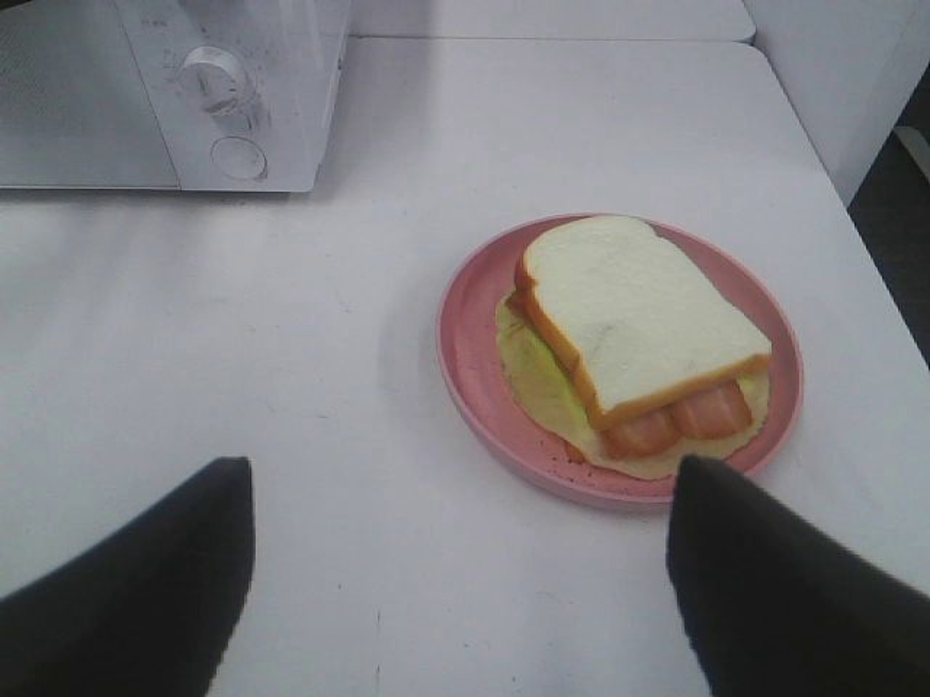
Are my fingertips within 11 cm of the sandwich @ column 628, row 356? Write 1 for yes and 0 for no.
0
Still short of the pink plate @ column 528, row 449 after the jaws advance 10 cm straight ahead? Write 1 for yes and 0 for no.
1
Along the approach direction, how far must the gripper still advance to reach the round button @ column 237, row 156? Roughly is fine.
~40 cm
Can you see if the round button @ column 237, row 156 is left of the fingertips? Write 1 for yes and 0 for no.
1
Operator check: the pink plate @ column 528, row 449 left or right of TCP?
right
